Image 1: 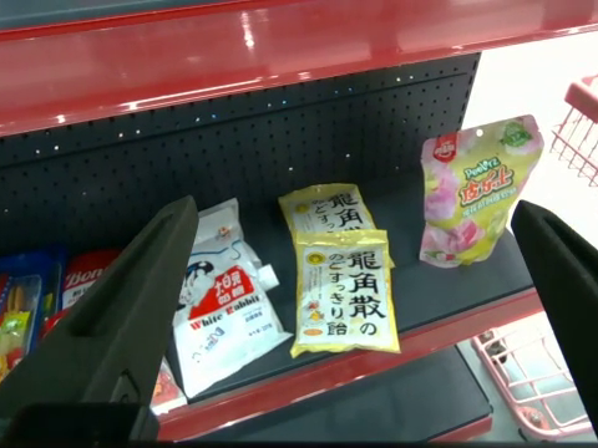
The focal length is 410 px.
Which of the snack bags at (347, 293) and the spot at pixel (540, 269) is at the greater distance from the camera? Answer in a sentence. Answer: The snack bags at (347, 293) lie farther out.
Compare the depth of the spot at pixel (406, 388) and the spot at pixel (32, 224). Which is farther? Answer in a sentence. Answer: The spot at pixel (406, 388) is further.
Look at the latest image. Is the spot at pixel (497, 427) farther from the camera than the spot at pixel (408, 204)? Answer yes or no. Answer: Yes.
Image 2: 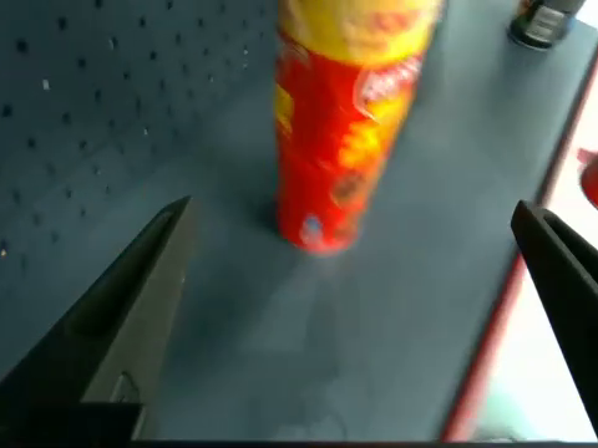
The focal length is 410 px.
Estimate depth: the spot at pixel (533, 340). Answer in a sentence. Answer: The depth is 286 mm.
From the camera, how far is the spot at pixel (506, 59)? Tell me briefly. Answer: About 451 mm.
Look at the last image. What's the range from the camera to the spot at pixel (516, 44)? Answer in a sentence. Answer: I'd say 468 mm.
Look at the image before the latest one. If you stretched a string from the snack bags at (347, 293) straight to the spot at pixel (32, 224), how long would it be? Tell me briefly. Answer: Best guess: 445 mm.
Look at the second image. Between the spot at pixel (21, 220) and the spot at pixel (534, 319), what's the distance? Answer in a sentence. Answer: They're about 361 mm apart.
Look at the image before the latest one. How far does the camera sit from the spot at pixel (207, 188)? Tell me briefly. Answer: 635 mm, roughly.
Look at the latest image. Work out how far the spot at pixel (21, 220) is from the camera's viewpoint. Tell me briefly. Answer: 270 mm from the camera.
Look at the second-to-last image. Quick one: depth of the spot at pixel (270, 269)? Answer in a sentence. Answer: It's roughly 566 mm from the lens.
